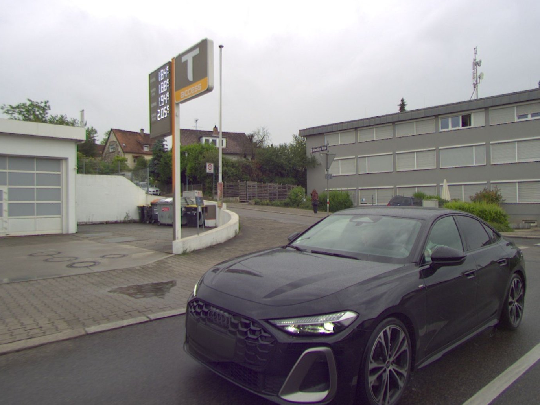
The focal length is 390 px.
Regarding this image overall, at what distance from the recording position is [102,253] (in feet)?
33.0

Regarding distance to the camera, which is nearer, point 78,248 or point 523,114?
point 78,248

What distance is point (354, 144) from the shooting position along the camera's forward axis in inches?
1630

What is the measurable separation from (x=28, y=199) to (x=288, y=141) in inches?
1343

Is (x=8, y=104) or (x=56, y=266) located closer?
(x=56, y=266)

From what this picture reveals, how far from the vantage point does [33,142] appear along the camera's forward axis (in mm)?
15577

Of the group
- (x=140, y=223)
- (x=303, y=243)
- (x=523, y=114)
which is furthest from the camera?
(x=523, y=114)

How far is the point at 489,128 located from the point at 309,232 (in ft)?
114

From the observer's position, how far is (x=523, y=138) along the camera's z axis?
106 ft

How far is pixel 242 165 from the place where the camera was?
40.6m

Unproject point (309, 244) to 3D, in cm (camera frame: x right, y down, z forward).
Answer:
(45, 46, 450)

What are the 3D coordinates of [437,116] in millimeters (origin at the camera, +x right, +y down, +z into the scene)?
(15234, -7505, 36329)

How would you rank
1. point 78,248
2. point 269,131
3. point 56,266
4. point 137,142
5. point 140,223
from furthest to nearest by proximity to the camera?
point 137,142
point 269,131
point 140,223
point 78,248
point 56,266

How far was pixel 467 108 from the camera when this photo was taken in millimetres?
34650

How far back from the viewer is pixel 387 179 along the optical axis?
129 ft

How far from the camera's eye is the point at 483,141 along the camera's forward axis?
33889mm

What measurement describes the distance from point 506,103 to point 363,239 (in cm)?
3419

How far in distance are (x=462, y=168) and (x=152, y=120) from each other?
31.3 m

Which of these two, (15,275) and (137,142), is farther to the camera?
(137,142)

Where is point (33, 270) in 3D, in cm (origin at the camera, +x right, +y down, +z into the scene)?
(-488, 135, 783)

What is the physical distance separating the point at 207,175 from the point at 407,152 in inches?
760

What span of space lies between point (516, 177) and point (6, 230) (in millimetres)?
35243

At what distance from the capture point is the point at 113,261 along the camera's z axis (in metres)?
8.96
